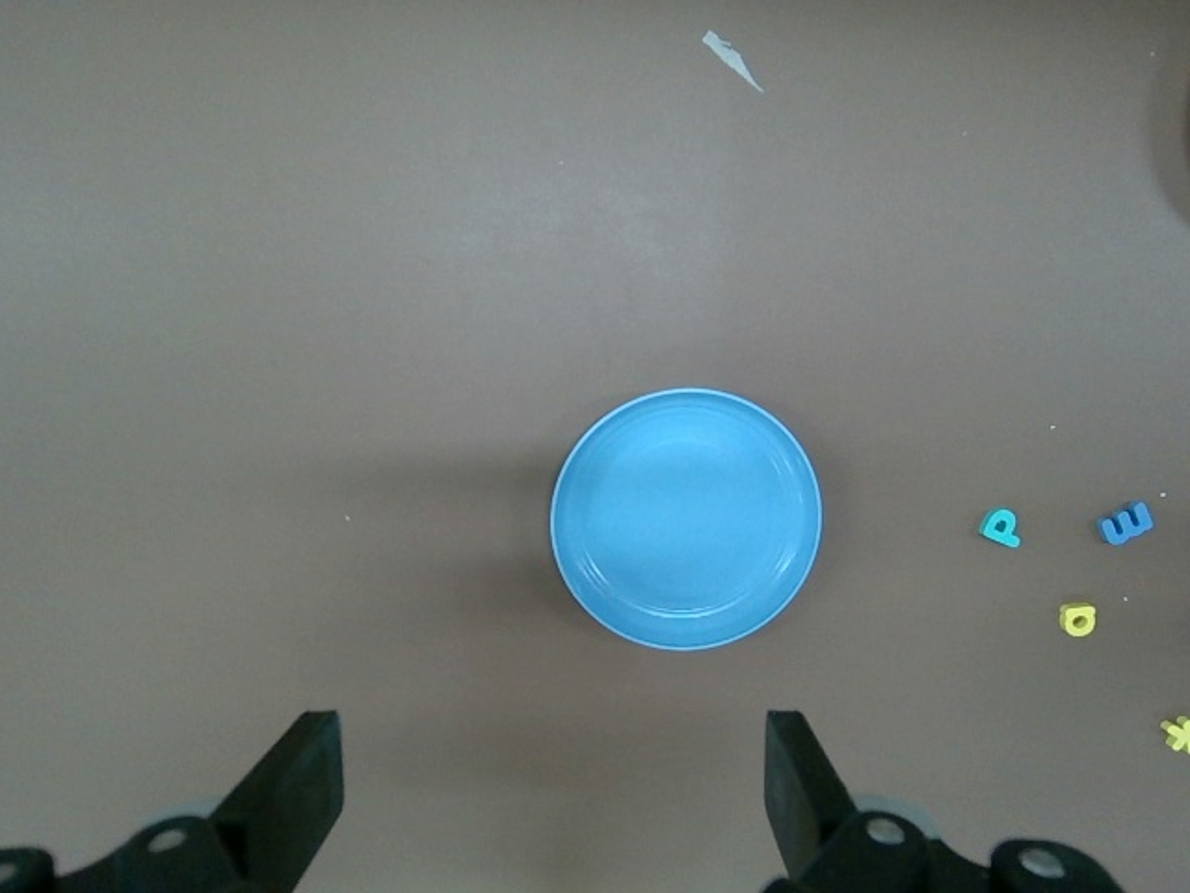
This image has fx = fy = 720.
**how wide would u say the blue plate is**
~7.7 inches

